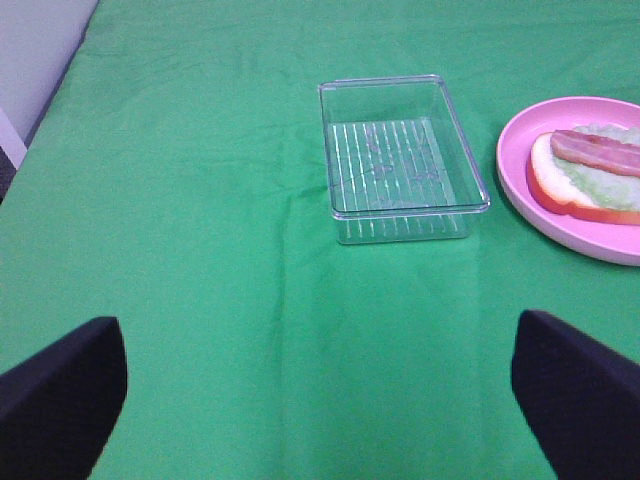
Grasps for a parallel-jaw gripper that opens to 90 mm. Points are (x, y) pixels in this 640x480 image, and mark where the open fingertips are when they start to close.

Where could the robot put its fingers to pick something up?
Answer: [[423, 146], [471, 131]]

